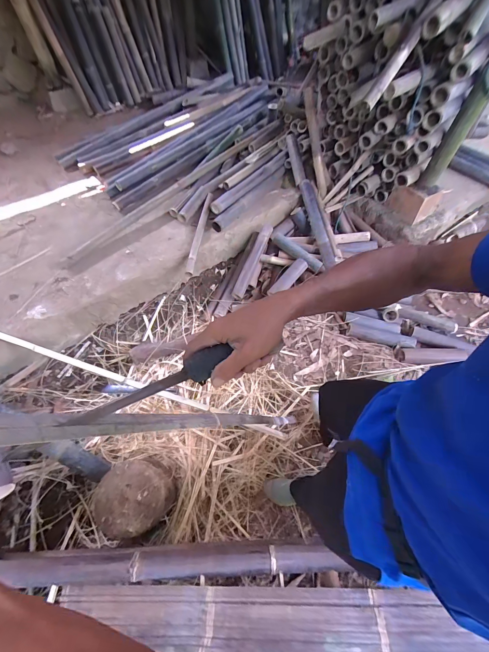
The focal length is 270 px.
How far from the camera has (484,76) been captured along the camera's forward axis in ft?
4.26

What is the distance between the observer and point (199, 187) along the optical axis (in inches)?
70.13

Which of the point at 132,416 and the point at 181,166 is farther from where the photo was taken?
the point at 181,166

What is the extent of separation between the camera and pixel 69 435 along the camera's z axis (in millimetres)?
322

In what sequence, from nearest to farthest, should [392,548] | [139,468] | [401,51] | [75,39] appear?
1. [392,548]
2. [139,468]
3. [401,51]
4. [75,39]

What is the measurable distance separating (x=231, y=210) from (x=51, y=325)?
1.15 meters

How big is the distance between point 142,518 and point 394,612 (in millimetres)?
806

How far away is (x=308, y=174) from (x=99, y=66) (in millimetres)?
1742

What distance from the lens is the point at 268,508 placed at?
44.77 inches

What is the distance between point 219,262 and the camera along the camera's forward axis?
5.582ft

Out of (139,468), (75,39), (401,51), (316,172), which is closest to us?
(139,468)

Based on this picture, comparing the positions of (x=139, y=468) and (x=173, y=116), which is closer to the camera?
(x=139, y=468)

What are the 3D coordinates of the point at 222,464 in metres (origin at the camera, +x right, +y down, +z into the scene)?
(-0.098, 0.606, 1.192)

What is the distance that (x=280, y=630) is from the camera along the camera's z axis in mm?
687

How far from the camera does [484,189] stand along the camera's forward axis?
2053 millimetres

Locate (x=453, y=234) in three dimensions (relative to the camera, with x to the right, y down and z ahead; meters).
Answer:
(1.488, -0.650, 1.940)

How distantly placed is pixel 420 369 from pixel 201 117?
7.813ft

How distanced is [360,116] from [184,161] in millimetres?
1124

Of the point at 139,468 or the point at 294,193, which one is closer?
the point at 139,468

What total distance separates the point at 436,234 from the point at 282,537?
6.754ft

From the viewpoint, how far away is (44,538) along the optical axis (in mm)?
1055

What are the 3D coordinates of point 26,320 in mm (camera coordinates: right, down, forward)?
(-1017, -26, 1271)

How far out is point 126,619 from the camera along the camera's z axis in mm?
732
